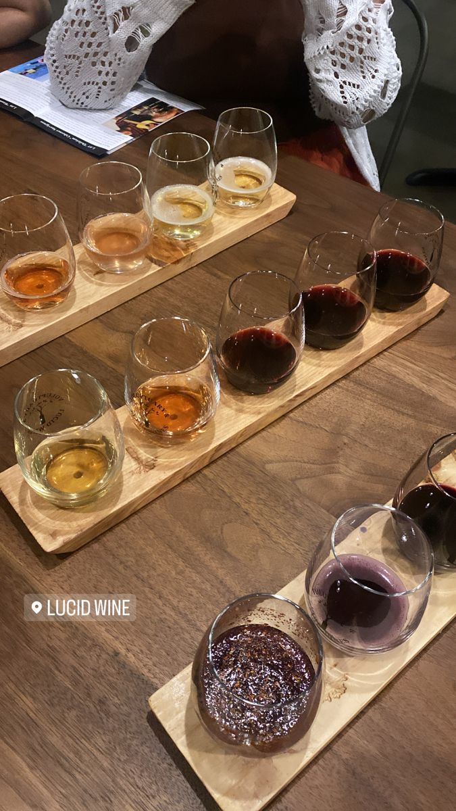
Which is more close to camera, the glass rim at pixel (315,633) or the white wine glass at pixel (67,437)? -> The glass rim
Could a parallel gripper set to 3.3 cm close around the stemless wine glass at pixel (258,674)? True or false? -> False
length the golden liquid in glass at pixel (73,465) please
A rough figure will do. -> About 6 cm
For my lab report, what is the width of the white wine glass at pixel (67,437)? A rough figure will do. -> About 7 cm
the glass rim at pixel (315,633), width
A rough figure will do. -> About 6 cm
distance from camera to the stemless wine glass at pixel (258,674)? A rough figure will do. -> About 60 cm
